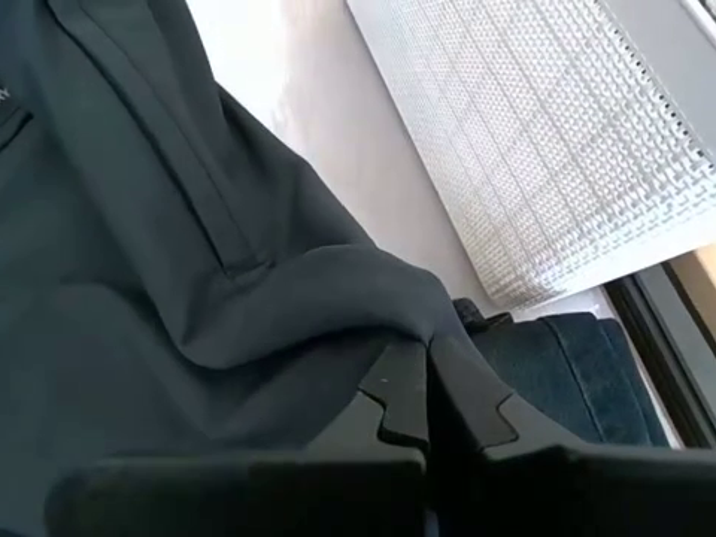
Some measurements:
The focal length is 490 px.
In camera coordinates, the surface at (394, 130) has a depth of 383 millimetres.
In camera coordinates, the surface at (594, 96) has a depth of 200 millimetres.
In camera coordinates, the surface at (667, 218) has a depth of 184 millimetres.
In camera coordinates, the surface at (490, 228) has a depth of 313 millimetres.
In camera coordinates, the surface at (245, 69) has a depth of 367 millimetres.
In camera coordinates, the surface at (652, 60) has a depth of 166 millimetres.
